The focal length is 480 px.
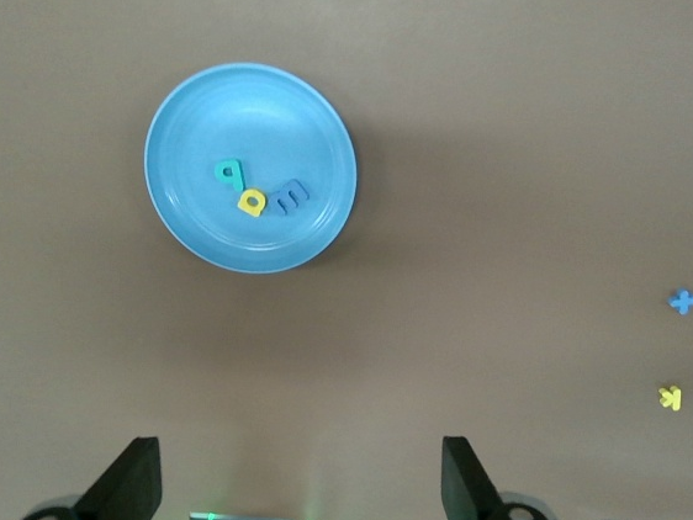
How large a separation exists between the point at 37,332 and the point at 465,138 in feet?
1.679

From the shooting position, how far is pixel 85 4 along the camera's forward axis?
404mm

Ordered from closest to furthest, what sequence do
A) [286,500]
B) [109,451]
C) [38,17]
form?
1. [38,17]
2. [109,451]
3. [286,500]

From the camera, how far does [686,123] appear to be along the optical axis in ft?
1.504

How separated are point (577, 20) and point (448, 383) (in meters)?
0.395

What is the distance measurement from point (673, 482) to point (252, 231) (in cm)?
64.9

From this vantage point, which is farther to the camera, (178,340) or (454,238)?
(178,340)

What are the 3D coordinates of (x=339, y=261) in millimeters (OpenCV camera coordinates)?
(-7, 2, 505)

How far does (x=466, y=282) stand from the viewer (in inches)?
20.44

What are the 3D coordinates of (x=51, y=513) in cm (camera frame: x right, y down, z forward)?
(-6.6, 5.7, 10.3)

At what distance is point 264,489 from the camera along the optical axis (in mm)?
636

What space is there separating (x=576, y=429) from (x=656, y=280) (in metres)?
0.214

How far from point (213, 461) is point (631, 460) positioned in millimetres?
548

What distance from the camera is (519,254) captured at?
1.665 feet

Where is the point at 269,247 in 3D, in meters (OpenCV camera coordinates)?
(-0.079, -0.013, 0.487)

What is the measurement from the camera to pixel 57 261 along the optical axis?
498 millimetres

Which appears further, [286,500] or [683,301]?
[286,500]

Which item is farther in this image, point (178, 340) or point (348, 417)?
point (348, 417)

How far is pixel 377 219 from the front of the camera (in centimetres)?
48.8

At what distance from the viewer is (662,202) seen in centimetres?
48.9

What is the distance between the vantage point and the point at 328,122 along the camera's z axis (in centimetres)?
43.7

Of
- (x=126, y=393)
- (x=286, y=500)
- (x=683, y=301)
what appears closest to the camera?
(x=683, y=301)

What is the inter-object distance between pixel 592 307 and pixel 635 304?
48 millimetres
